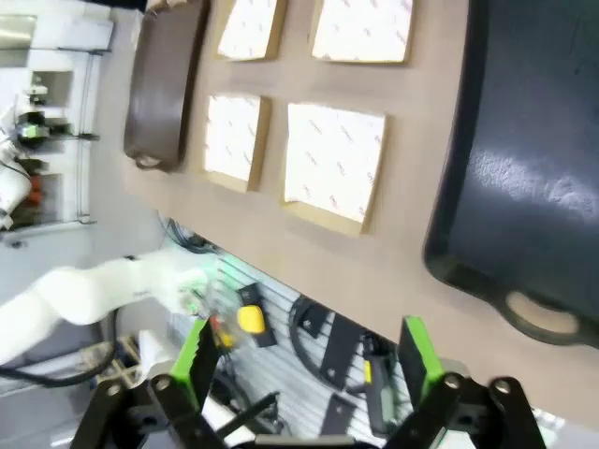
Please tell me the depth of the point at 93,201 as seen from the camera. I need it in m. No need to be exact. It's roughly 3.40 meters from the lens.
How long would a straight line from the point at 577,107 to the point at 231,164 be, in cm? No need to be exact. The distance is about 47 centimeters.
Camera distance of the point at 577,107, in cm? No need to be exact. Depth: 23 centimeters.
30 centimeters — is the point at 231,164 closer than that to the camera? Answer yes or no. no
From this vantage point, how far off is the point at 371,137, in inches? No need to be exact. Close to 15 inches.
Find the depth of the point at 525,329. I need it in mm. I'd estimate 267 millimeters.
